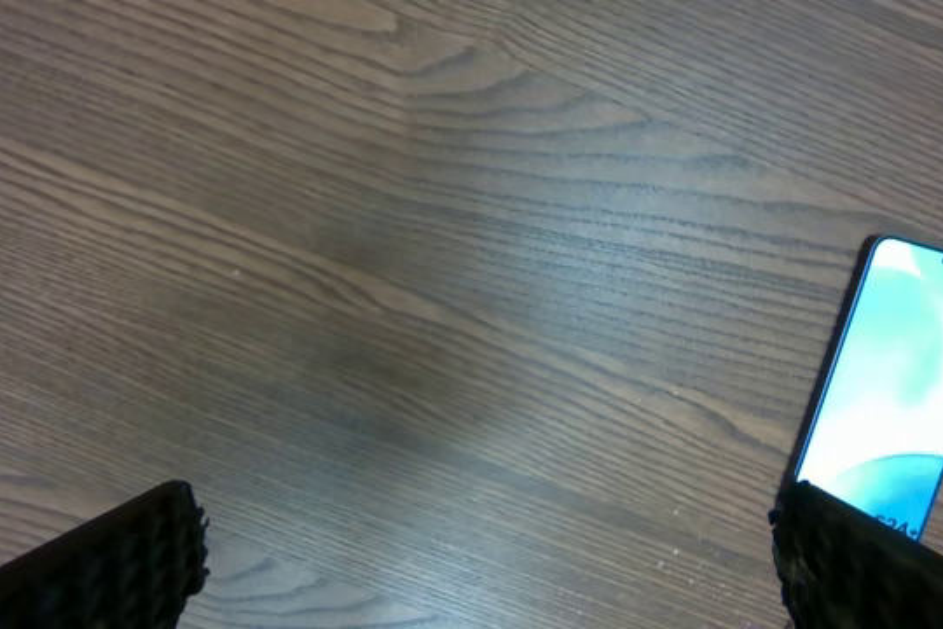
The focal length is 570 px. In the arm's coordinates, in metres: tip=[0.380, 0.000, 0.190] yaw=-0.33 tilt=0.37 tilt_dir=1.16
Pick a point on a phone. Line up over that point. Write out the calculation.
Phone: at (929, 296)
Where the gripper would land: (459, 348)
Gap right in the picture ~ 0.236 m
Gap up in the picture ~ 0.030 m
Picture right, in the arm's axes = (cos(yaw), sin(yaw)) = (cos(-0.33), sin(-0.33)) = (0.946, -0.324)
Picture up, in the arm's axes = (-sin(yaw), cos(yaw)) = (0.324, 0.946)
Move = gap right * picture right + gap up * picture up = 0.236 * (0.946, -0.324) + 0.030 * (0.324, 0.946) = (0.233, -0.048) m
Target = tip + move = (0.380, 0.000) + (0.233, -0.048) = (0.613, -0.048) m
Distance to move = sqrt(0.233**2 + (-0.048)**2) = 0.238 m
Lined up to begin with (within 0.02 m)? 0.238 >= 0.02, so no
